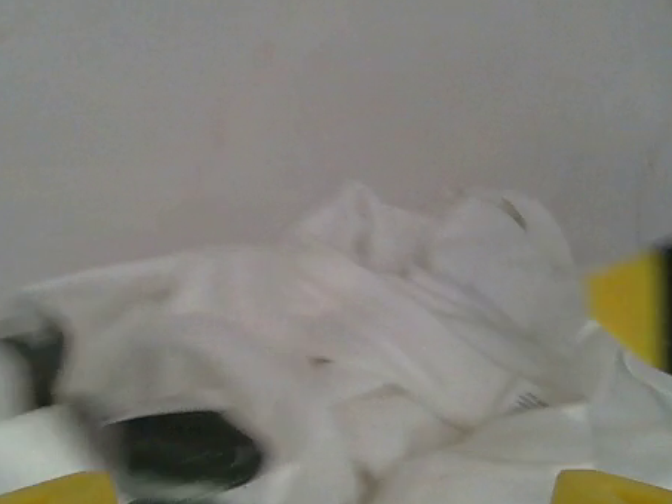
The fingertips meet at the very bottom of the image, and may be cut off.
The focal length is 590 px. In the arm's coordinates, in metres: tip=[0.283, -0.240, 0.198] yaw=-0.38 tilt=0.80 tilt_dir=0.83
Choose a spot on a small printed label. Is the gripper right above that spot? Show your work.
Small printed label: at (524, 400)
Going straight down, the gripper lands at: (241, 483)
Gap right in the image ≈ 0.127 m
Gap up in the image ≈ 0.028 m
Image right, in the arm's axes = (cos(yaw), sin(yaw)) = (cos(-0.38), sin(-0.38)) = (0.929, -0.371)
Image up, in the arm's axes = (-sin(yaw), cos(yaw)) = (0.371, 0.929)
Move = gap right × image right + gap up × image up = 0.127 × (0.929, -0.371) + 0.028 × (0.371, 0.929) = (0.128, -0.021) m
Target = tip + move = (0.283, -0.240) + (0.128, -0.021) = (0.411, -0.261) m
Distance to move = √(0.128² + (-0.021)²) = 0.130 m
Lined up (within 0.02 m)? 0.130 ≥ 0.02, so no
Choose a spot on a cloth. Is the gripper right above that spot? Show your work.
Cloth: at (383, 374)
Going straight down, the gripper lands at: (241, 483)
Gap right in the image ≈ 0.061 m
Gap up in the image ≈ 0.037 m
Image right, in the arm's axes = (cos(yaw), sin(yaw)) = (cos(-0.38), sin(-0.38)) = (0.929, -0.371)
Image up, in the arm's axes = (-sin(yaw), cos(yaw)) = (0.371, 0.929)
Move = gap right × image right + gap up × image up = 0.061 × (0.929, -0.371) + 0.037 × (0.371, 0.929) = (0.070, 0.012) m
Target = tip + move = (0.283, -0.240) + (0.070, 0.012) = (0.353, -0.228) m
Distance to move = √(0.070² + 0.012²) = 0.071 m
Lined up (within 0.02 m)? 0.071 ≥ 0.02, so no
